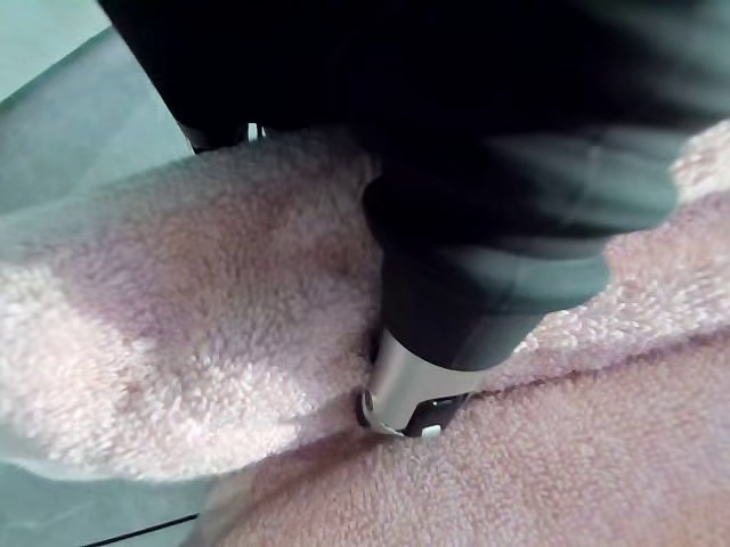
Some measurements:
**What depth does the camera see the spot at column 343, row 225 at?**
0.099 m.

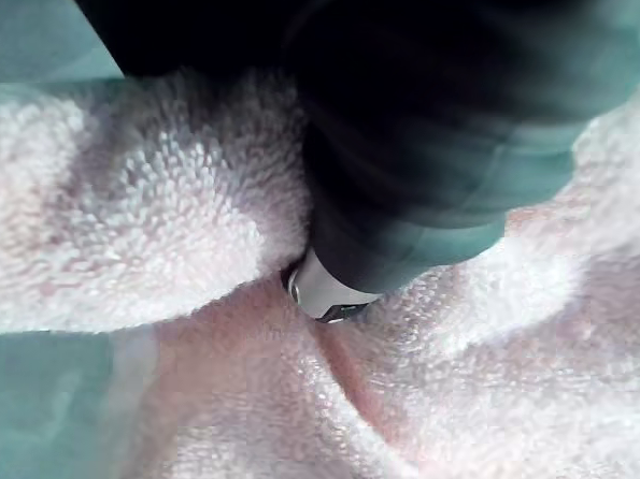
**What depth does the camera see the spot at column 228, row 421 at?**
0.102 m.

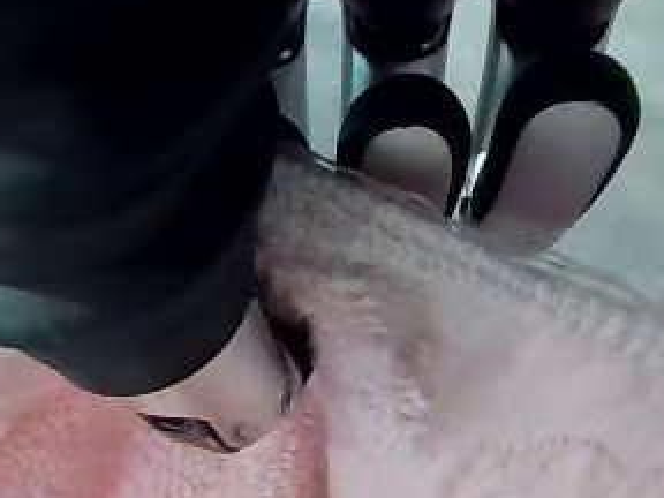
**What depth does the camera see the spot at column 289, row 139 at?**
0.114 m.

